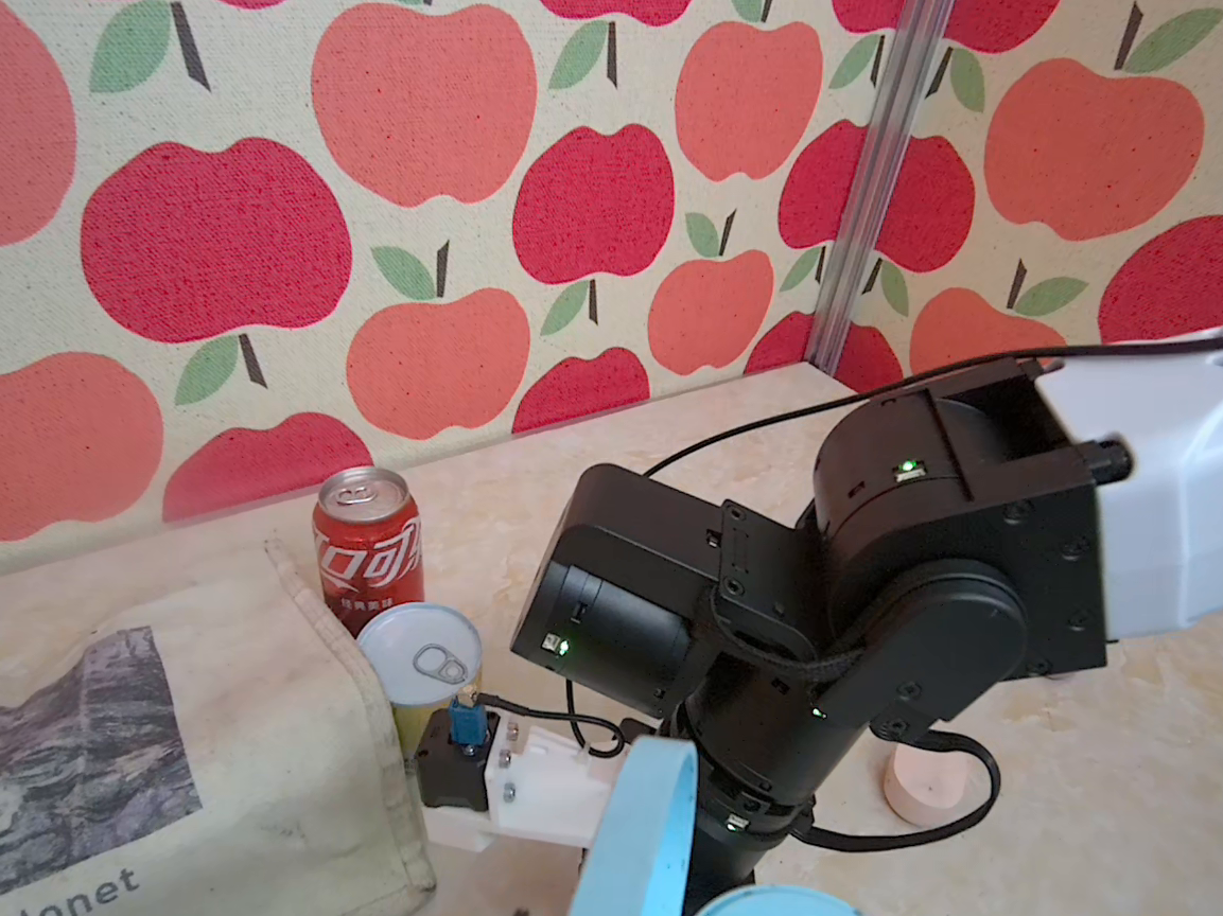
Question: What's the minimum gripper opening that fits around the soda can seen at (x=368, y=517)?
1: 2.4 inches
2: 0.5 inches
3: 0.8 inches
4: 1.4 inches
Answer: 1: 2.4 inches

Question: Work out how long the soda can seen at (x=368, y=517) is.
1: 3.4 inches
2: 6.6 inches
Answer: 1: 3.4 inches

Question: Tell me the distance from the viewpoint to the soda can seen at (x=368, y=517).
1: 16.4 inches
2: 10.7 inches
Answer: 1: 16.4 inches

